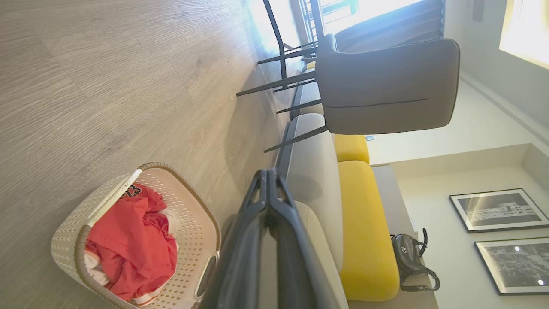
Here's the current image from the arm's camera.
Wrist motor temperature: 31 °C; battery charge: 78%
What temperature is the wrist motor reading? 31 °C
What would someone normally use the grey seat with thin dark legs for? It is a chair, normally used for one person to sit on.
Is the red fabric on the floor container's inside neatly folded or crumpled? The red fabric is crumpled in a loose heap.
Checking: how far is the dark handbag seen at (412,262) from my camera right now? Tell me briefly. Somewhere near 1.63 meters.
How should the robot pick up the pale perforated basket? Grip it by a handle and keep it level.
